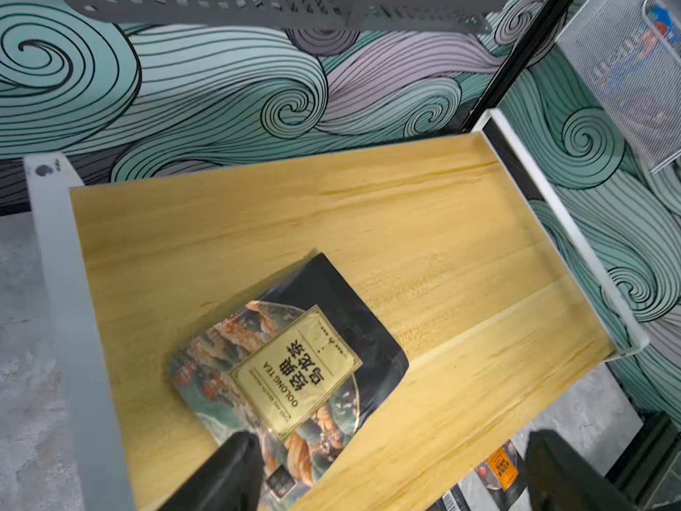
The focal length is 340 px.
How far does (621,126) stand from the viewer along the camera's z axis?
1.595 ft

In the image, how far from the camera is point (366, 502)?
0.157m

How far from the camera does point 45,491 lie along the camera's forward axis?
1.318 ft

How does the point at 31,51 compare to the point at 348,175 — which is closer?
the point at 348,175

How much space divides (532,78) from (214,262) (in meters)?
0.776

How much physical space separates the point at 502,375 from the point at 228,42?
48.0cm

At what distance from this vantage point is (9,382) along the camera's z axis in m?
0.435

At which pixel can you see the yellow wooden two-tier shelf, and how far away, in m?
[440,237], 0.229 m

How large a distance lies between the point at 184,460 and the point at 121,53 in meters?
0.445

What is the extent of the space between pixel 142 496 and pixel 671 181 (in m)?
0.776

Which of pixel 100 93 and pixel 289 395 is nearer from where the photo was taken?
pixel 289 395

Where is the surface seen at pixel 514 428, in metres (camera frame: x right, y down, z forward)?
(0.100, 0.093, 0.184)

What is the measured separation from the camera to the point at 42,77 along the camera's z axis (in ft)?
1.397

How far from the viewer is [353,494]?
0.158 metres

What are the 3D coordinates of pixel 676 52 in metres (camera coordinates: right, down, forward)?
(0.486, -0.276, 0.425)

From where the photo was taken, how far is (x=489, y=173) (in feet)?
0.887

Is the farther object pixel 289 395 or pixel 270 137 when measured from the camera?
pixel 270 137

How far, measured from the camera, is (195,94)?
1.655 ft
